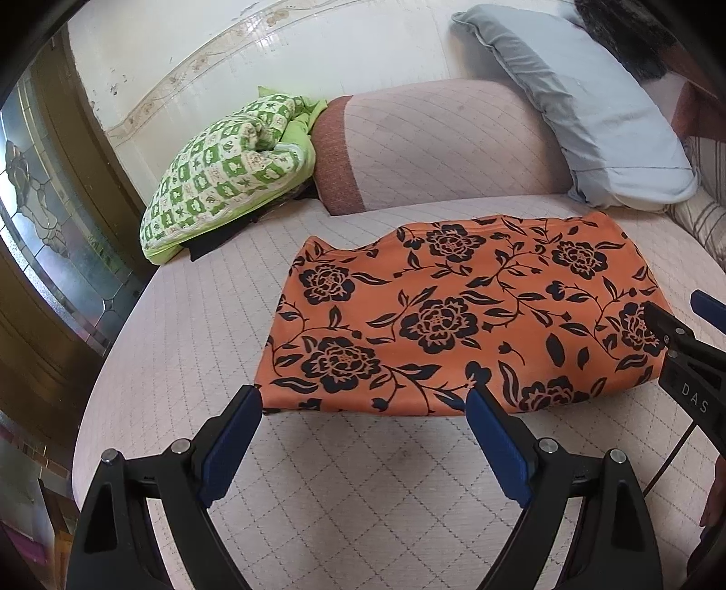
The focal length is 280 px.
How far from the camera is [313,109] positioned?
548mm

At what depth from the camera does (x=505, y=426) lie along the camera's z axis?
0.08 m

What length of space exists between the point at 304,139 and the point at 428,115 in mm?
244

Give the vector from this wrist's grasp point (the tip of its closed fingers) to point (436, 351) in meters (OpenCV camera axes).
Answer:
(0.066, 0.000, 0.108)

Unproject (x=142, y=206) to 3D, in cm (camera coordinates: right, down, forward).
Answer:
(-92.6, -44.7, 83.5)

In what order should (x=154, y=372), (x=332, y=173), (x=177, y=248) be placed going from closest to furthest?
(x=154, y=372), (x=332, y=173), (x=177, y=248)

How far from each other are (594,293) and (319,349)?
0.30 metres

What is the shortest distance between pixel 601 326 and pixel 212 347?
49.5 centimetres

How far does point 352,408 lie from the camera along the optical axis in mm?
221

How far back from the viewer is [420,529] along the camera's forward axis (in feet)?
0.55

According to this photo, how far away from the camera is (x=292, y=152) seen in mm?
423

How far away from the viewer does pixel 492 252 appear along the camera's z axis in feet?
1.02

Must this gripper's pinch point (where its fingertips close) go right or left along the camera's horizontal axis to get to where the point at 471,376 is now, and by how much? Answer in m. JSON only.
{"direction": "right", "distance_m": 0.089}

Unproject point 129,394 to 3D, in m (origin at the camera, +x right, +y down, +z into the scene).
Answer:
(-0.421, 0.148, 0.356)

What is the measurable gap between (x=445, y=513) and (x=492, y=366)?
0.418ft

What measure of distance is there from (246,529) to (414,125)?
63.8cm

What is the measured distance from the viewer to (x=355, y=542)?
0.17m

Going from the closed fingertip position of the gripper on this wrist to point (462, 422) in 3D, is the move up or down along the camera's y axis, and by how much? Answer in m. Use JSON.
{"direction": "down", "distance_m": 0.062}

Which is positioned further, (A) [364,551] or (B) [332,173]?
(B) [332,173]

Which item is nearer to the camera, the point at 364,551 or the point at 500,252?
the point at 364,551

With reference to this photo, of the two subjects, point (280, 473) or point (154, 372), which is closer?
point (280, 473)

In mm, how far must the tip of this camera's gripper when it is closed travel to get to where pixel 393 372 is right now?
106

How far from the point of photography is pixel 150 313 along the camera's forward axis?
51.2 centimetres

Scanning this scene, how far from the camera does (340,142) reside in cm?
47.4

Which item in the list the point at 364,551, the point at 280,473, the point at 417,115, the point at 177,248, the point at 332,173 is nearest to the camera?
the point at 364,551

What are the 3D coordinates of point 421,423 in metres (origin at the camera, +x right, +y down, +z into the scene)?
(0.053, 0.099, 0.231)

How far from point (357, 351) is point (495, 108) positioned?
1.665 ft
